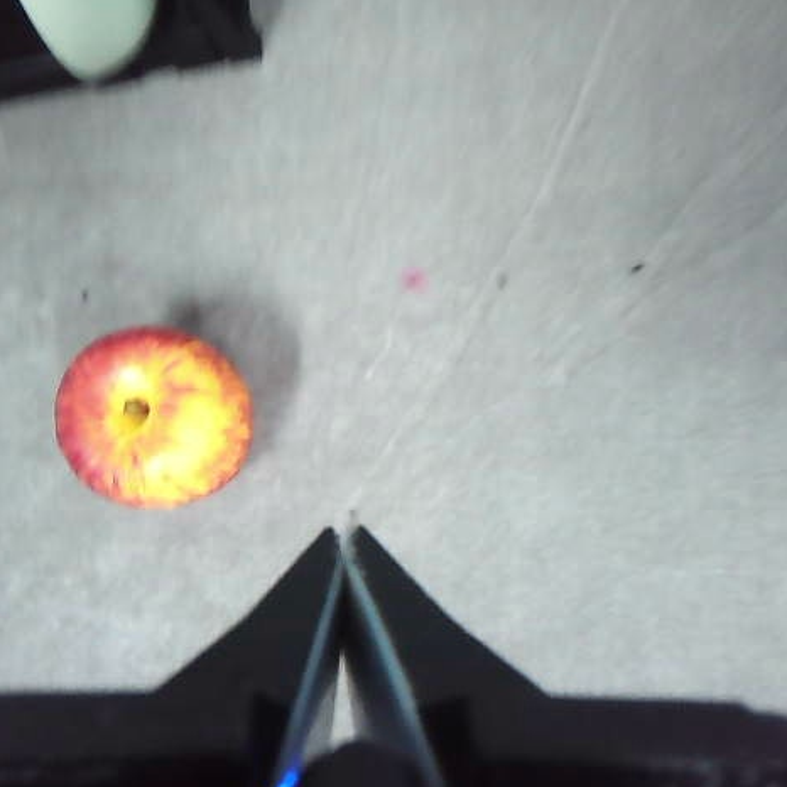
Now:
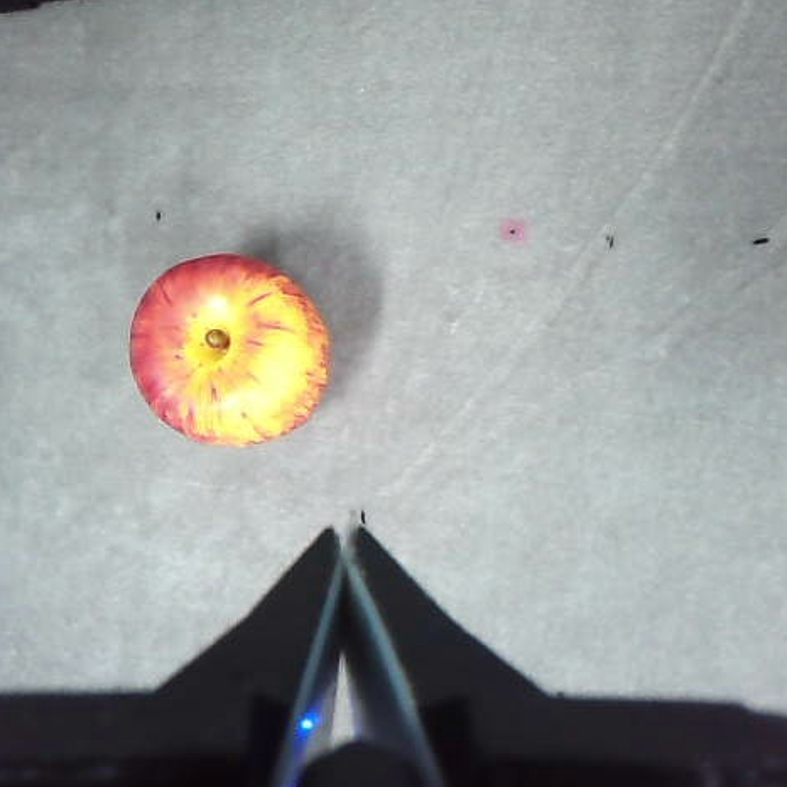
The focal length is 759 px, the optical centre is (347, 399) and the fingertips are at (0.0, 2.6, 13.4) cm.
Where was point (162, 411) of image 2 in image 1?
[90, 481]
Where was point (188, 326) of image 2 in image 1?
[107, 398]
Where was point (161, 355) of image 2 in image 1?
[83, 428]
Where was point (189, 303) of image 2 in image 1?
[107, 376]
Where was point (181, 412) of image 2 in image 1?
[106, 481]
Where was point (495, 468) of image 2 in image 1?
[421, 504]
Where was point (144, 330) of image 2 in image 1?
[66, 406]
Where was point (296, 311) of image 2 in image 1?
[210, 373]
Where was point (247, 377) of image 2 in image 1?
[166, 440]
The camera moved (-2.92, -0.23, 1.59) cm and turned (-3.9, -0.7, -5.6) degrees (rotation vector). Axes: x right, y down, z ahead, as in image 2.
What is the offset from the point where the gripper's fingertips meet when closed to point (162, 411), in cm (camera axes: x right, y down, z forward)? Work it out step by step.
Same point in image 1: (90, 481)
Lens distortion: small
Corrected for the turn = (90, 481) rotated by (3.9, 0.7, 5.6) degrees = (97, 404)
Parallax in x = 97 - 162 = -65 px
Pixels from centre = 97 - 347 = -250 px
Depth = (focal length × move right - pixels from centre × move ahead) / parallax = (759 × (-2.92) - (-250) × 1.59) / (-65) = (-2216.28 - (-397.5)) / (-65) = -1818.78 / (-65) = 28.0 cm
Right of the camera = (x - centre x) × depth / focal length = (162 - 347) × 28.0 / 759 = -6.8 cm
Down from the camera = (y - centre y) × depth / focal length = (411 - 399) × 28.0 / 759 = 0.4 cm
From the fingertips = (right, down, depth) - fingertips = (-6.8, 0.4, 28.0) - (0.0, 2.6, 13.4) = (-6.8, -2.2, 14.6) cm
Between the fingers? no
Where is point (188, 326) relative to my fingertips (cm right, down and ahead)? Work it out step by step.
Same point in image 1: (107, 398)
Lens distortion: small
Corrected for the turn = (107, 398) rotated by (3.9, 0.7, 5.6) degrees = (120, 323)
Parallax in x = 120 - 188 = -68 px
Pixels from centre = 120 - 347 = -227 px
Depth = (focal length × move right - pixels from centre × move ahead) / parallax = (759 × (-2.92) - (-227) × 1.59) / (-68) = (-2216.28 - (-360.93)) / (-68) = -1855.35 / (-68) = 27.3 cm
Right of the camera = (x - centre x) × depth / focal length = (188 - 347) × 27.3 / 759 = -5.7 cm
Down from the camera = (y - centre y) × depth / focal length = (326 - 399) × 27.3 / 759 = -2.6 cm
From the fingertips = (right, down, depth) - fingertips = (-5.7, -2.6, 27.3) - (0.0, 2.6, 13.4) = (-5.7, -5.2, 13.9) cm
Between the fingers? no
